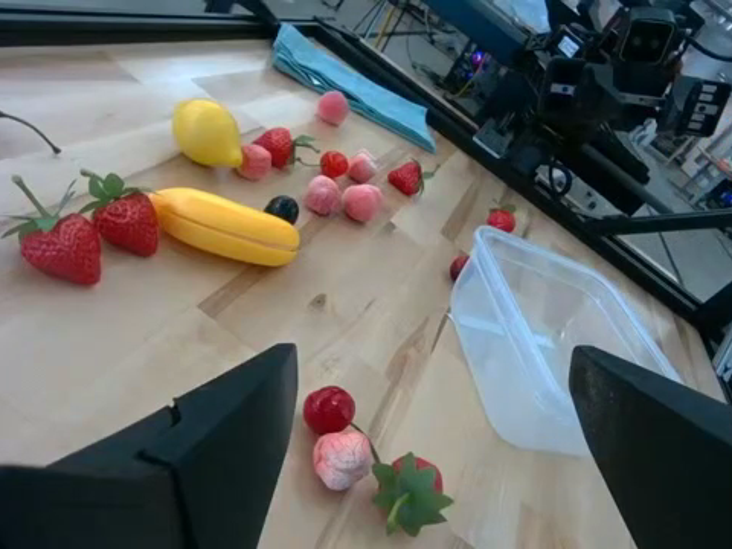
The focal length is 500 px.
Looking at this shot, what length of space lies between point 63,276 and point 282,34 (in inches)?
25.85

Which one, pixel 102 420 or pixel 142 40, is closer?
pixel 102 420

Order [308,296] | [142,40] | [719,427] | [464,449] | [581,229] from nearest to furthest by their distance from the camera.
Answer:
[719,427], [464,449], [308,296], [142,40], [581,229]

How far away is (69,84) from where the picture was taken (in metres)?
0.435

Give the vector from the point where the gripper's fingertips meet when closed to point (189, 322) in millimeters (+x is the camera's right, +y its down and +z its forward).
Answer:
(-125, 10, 203)

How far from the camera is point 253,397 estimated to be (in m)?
0.081

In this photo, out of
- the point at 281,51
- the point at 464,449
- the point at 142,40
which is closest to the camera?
the point at 464,449

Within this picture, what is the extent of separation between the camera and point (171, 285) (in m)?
0.324

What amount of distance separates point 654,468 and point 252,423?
0.065m

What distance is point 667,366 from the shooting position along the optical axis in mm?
409

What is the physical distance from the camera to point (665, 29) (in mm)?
453

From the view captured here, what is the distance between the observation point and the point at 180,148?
0.442 metres

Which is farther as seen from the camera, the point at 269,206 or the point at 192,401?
the point at 269,206

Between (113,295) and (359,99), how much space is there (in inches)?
24.49

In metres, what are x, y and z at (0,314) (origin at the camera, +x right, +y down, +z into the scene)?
(-0.186, 0.021, 0.258)

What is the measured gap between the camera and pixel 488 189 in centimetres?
80.8

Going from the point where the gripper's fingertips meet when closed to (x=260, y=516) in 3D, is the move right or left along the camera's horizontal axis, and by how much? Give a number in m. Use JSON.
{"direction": "left", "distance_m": 0.034}

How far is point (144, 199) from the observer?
31.4cm

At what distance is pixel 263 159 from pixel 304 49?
1.491 feet

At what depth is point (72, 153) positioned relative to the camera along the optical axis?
0.374 m

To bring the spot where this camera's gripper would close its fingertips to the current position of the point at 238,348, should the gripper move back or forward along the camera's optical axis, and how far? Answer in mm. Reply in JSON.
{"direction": "forward", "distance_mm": 208}

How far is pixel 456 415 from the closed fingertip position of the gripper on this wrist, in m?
0.283

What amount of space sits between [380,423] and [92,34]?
478mm

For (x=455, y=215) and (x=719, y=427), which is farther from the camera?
(x=455, y=215)

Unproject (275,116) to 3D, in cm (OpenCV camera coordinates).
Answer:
(-10.8, -18.9, 59.9)

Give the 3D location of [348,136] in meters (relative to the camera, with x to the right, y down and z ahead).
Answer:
(-0.024, -0.192, 0.694)

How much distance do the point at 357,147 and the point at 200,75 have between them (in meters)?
0.216
